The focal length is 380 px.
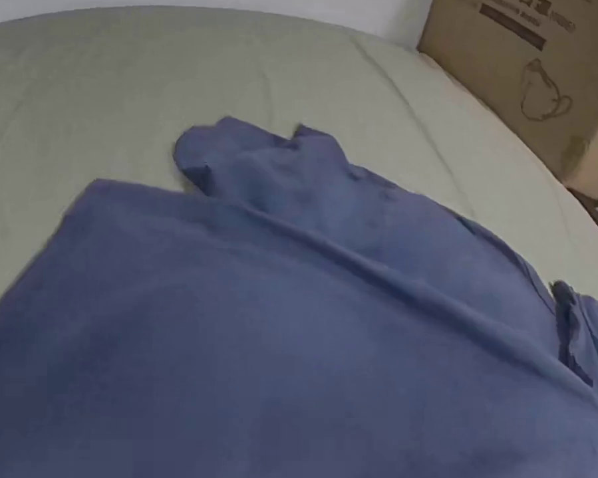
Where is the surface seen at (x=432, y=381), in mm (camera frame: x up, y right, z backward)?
(-85, 90, -228)

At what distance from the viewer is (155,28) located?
59.1cm

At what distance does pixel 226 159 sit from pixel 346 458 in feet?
0.81

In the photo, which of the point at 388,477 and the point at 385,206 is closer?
the point at 388,477

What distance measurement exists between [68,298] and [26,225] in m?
0.08

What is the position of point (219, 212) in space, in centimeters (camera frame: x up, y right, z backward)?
(2.0, -5.6, -27.2)

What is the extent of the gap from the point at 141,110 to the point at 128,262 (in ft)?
0.69

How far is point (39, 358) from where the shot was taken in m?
0.16

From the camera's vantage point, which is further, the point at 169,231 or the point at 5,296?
the point at 169,231

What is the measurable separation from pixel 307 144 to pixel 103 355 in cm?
27.3

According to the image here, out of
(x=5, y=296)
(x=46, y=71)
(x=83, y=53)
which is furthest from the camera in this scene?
(x=83, y=53)

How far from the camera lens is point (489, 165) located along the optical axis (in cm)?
51.9

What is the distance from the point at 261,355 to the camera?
203 mm

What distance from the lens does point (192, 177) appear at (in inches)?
11.60

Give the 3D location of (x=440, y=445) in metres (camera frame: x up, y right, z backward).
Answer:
(-0.114, 0.093, -0.199)

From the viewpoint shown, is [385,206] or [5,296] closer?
[5,296]

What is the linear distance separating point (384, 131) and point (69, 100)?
1.182ft

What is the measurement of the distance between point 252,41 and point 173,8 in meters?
0.29

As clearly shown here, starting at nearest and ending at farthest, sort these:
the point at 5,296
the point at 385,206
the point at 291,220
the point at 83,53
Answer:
the point at 5,296, the point at 291,220, the point at 385,206, the point at 83,53

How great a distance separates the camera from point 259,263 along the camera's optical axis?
0.25m

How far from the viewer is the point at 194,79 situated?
439 mm

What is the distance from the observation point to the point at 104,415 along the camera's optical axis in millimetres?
151

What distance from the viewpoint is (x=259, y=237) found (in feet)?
0.88
